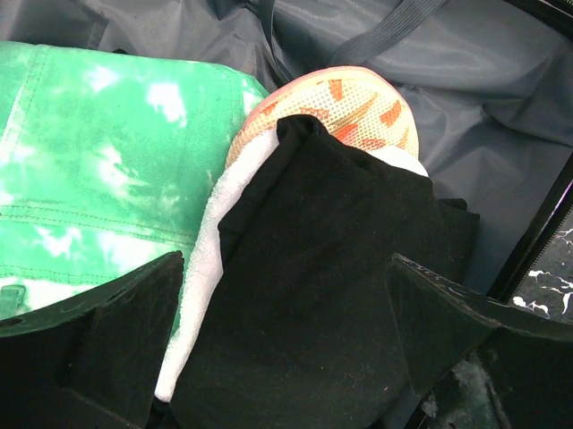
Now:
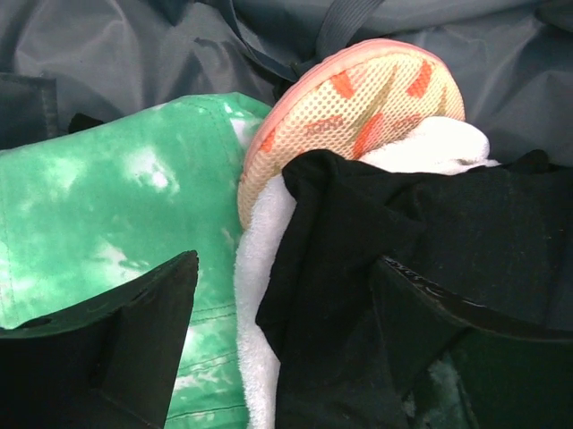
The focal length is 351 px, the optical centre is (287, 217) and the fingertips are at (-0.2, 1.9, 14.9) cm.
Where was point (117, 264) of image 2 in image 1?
[112, 165]
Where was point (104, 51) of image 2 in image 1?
[156, 17]
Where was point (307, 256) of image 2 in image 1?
[275, 183]
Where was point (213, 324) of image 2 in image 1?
[170, 246]
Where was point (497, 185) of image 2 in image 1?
[426, 186]
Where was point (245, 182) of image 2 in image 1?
[241, 135]
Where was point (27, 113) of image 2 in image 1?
[75, 33]
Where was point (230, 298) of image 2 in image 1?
[193, 230]
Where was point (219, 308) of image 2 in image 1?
[181, 234]
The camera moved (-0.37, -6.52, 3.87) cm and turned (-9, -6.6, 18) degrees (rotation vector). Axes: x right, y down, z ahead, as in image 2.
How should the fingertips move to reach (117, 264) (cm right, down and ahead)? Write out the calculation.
In image 1: (112, 165)
Lens distortion: small
Corrected for the turn = (112, 165) rotated by (9, 6.6, -18) degrees = (141, 162)
Parallax in y = 162 - 264 = -102 px
Pixels from centre = 162 - 217 = -55 px
Depth = (focal length * move down - pixels from centre * move ahead) / parallax = (351 * (-6.52) - (-55) * 3.87) / (-102) = (-2288.52 - (-212.85)) / (-102) = -2075.67 / (-102) = 20.3 cm
Right of the camera = (x - centre x) * depth / focal length = (117 - 287) * 20.3 / 351 = -9.8 cm
Down from the camera = (y - centre y) * depth / focal length = (264 - 217) * 20.3 / 351 = 2.7 cm
Offset = (right, down, depth) - fingertips = (-9.8, 2.7, 20.3) - (-0.2, 1.9, 14.9) = (-9.6, 0.8, 5.4) cm
Between the fingers? no
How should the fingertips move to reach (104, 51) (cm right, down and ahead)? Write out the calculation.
In image 1: (156, 17)
Lens distortion: small
Corrected for the turn = (156, 17) rotated by (9, 6.6, -18) degrees = (124, -2)
Parallax in y = -2 - 51 = -53 px
Pixels from centre = -2 - 217 = -219 px
Depth = (focal length * move down - pixels from centre * move ahead) / parallax = (351 * (-6.52) - (-219) * 3.87) / (-53) = (-2288.52 - (-847.53)) / (-53) = -1440.99 / (-53) = 27.2 cm
Right of the camera ~ -14.4 cm
Down from the camera ~ -13.1 cm
Offset = (right, down, depth) - fingertips = (-14.4, -13.1, 27.2) - (-0.2, 1.9, 14.9) = (-14.2, -15.0, 12.3) cm
Between the fingers? no
